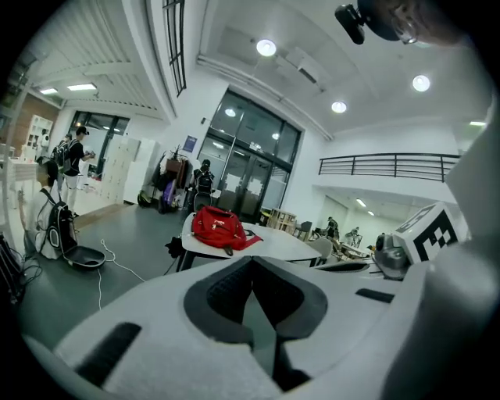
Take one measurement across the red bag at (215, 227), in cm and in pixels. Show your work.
Actual size: about 48.4 cm
Endpoints: (193, 220), (257, 240)
Size in the image = sqrt((257 - 193)^2 + (240 - 220)^2) = 67 px
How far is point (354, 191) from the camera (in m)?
3.564
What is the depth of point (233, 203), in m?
4.055
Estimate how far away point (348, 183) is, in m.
3.592
